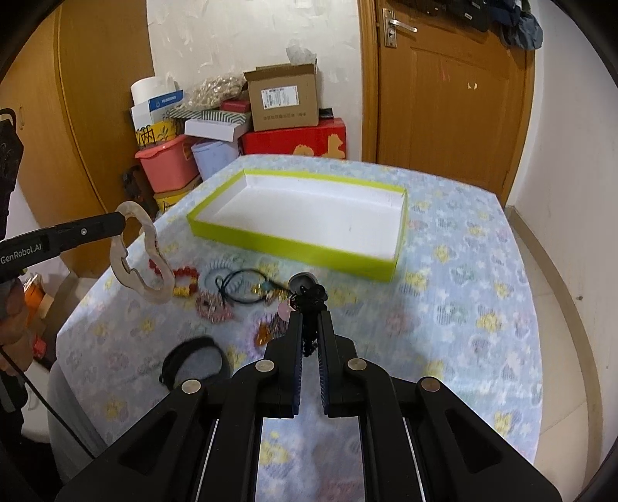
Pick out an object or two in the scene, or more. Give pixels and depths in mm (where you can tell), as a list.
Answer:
- blue flowered cloth (483, 309): 197 mm
- pink bead (284, 311)
- black band (193, 361)
- black cord (247, 286)

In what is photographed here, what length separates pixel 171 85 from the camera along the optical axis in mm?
706

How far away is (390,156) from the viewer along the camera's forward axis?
3.132ft

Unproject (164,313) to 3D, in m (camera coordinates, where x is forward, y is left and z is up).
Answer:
(0.226, 0.160, -0.061)

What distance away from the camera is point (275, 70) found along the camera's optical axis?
0.62 m

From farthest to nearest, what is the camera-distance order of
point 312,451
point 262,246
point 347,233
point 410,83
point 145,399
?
point 410,83 > point 347,233 > point 262,246 > point 145,399 > point 312,451

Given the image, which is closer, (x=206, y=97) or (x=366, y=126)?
(x=206, y=97)

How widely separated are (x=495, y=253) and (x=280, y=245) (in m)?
0.28

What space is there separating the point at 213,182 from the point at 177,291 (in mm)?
291

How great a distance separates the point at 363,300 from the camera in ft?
0.74

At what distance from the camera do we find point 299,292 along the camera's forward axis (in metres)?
0.13

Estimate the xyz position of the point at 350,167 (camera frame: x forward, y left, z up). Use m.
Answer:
(0.438, -0.083, 0.180)

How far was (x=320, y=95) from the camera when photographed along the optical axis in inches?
32.38

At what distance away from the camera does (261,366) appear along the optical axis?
0.232ft

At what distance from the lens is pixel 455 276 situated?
233mm

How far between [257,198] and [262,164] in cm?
15.3

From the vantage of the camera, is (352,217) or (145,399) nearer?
(145,399)

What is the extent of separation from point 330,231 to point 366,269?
0.09 m
